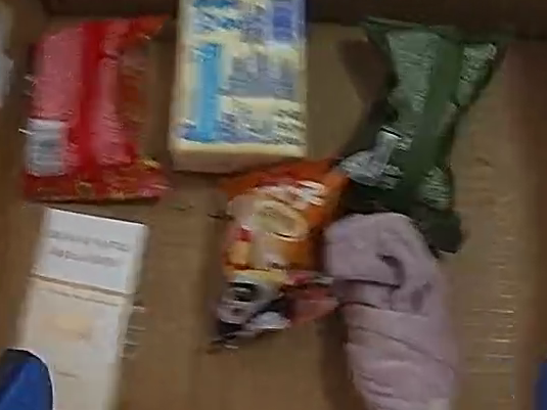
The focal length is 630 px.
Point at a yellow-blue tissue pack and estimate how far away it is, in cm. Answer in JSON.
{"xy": [240, 79], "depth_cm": 29.7}
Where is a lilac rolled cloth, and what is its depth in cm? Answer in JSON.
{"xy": [404, 350], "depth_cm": 26.0}
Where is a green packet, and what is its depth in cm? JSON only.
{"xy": [424, 109], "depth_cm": 28.1}
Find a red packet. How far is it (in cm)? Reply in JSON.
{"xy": [87, 115], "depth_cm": 30.8}
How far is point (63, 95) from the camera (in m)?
0.314
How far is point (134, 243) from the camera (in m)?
0.307
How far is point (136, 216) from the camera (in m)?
0.325
